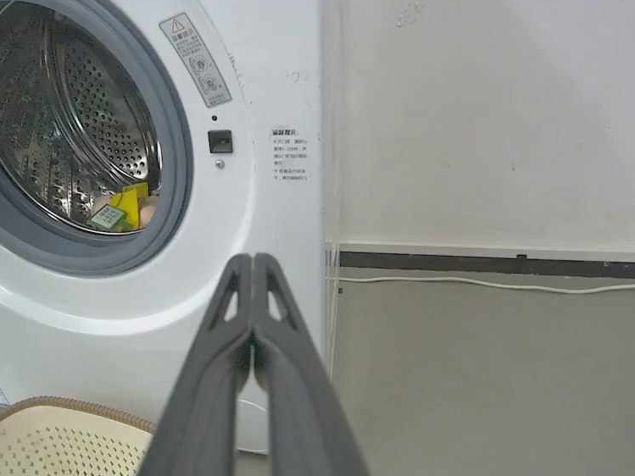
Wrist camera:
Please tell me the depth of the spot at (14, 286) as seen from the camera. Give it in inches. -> It's 20.0 inches away.
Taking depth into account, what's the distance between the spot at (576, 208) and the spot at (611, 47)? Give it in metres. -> About 0.309 metres apart.
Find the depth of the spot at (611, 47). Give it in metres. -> Depth: 0.796 metres.
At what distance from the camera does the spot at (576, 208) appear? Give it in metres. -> Close to 0.944 metres.
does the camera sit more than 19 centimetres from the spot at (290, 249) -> Yep.
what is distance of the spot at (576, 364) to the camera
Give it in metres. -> Its depth is about 0.795 metres.
